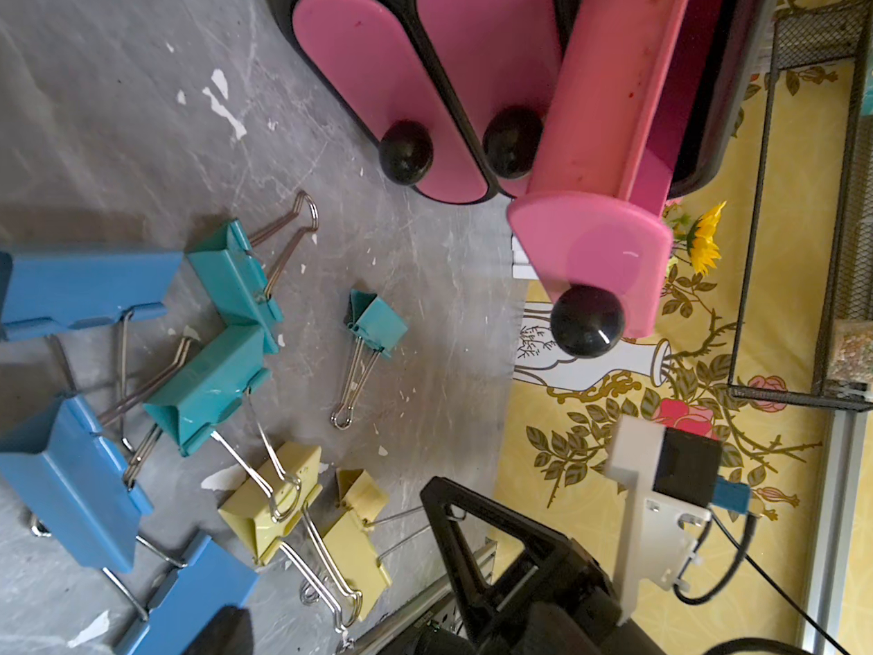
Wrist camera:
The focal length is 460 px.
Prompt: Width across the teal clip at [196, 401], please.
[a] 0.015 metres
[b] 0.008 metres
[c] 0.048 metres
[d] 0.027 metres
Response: d

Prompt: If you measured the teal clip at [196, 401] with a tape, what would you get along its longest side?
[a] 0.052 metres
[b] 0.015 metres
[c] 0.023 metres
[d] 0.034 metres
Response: a

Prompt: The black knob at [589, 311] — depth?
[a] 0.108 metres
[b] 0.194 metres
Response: b

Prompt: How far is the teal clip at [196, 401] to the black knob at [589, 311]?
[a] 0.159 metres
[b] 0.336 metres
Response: a

